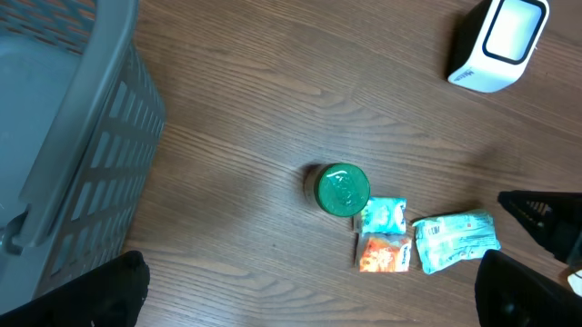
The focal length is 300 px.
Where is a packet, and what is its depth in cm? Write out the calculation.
Position in the image: (456, 236)
Endpoints: (417, 249), (494, 227)
Size in pixels = √((494 − 417)² + (249 − 227)²) = 80 px
Real size ≈ 12.4 cm
Distance = focal length × real size ÷ size in pixels = 300 × 12.4 ÷ 80 = 46.5 cm
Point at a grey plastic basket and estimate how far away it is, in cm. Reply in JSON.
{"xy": [84, 113], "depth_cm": 13.3}
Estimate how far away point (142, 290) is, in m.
0.091
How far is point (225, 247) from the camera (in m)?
0.412
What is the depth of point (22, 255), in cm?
13.4
